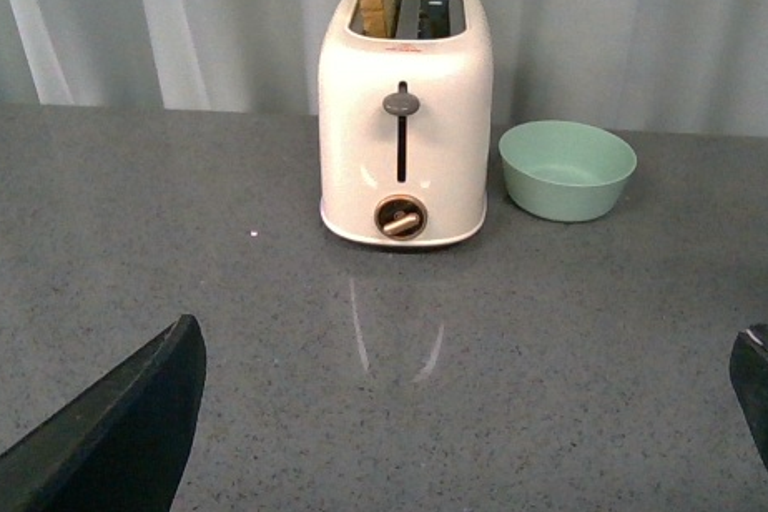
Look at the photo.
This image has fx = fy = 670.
how far the toaster from gripper fingers
(in centimeters) A rough figure will do.
Answer:
Around 35 cm
